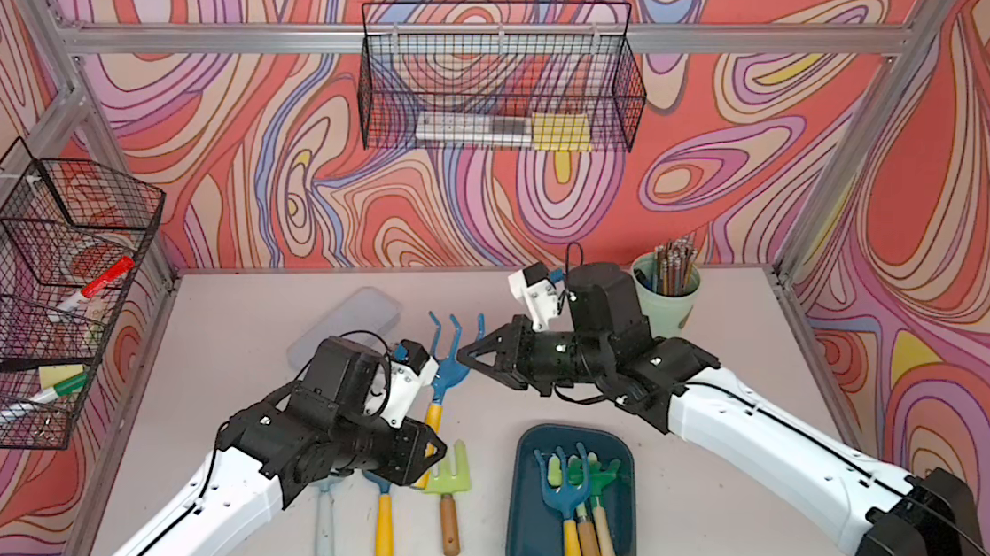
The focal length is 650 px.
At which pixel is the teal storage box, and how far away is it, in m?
(535, 549), 0.869 m
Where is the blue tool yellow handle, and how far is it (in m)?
(566, 498), 0.926 m
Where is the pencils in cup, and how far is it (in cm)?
(674, 259), 99.5 cm
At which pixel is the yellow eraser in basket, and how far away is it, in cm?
(572, 126), 92.7 cm
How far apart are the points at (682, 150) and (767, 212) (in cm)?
23.2
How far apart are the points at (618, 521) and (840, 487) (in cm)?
46.1
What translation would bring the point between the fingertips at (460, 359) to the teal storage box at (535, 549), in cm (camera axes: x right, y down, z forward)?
10.2, 25.8, 8.9
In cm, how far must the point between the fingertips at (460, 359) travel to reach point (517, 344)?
11.1
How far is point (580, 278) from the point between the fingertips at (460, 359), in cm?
19.9
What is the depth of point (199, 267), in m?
1.27
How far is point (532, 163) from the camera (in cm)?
110.8
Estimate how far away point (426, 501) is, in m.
0.94
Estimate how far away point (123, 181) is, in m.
0.85
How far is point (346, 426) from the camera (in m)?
0.64
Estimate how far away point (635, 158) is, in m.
1.10
